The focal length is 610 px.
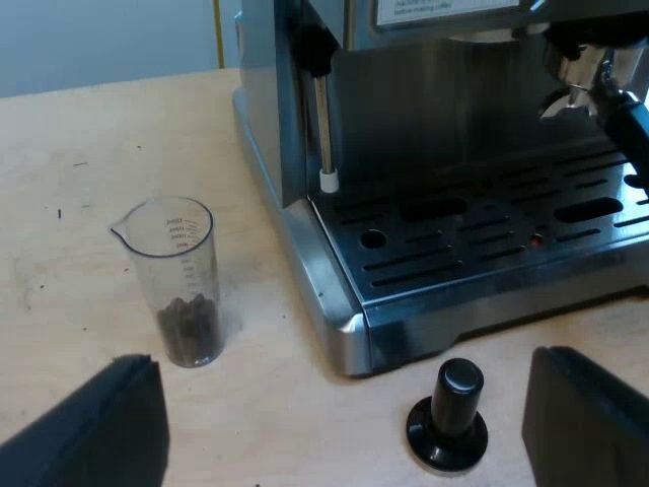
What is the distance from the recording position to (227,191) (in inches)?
21.67

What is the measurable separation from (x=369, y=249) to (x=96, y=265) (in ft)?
0.718

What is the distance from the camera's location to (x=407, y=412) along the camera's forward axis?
39.9 cm

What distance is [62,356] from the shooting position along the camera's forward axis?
424 millimetres

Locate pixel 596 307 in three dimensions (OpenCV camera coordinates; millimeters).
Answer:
(198, 37, 464)

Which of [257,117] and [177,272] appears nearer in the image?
[177,272]

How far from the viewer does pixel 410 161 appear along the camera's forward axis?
0.473 m

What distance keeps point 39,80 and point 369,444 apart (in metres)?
0.925

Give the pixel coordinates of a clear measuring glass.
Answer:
(175, 278)

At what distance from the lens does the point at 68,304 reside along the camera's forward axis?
456 mm

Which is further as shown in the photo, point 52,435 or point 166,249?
point 166,249

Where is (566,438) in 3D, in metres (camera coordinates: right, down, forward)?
(0.039, 0.030, 0.103)

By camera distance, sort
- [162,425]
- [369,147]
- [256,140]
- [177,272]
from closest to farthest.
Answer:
[162,425] → [177,272] → [369,147] → [256,140]

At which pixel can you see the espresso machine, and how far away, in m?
(303, 152), 0.433 m

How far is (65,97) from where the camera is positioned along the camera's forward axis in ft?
2.133

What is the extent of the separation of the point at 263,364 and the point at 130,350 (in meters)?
0.093

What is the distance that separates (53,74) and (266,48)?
2.530 feet

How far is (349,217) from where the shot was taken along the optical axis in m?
0.445

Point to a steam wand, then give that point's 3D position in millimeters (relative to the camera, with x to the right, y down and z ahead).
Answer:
[323,113], at (-5, -92, 389)

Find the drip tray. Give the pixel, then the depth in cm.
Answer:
(486,234), 43.7 cm

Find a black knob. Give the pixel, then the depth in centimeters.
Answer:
[450,417], 34.7 centimeters

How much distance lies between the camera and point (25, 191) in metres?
0.544
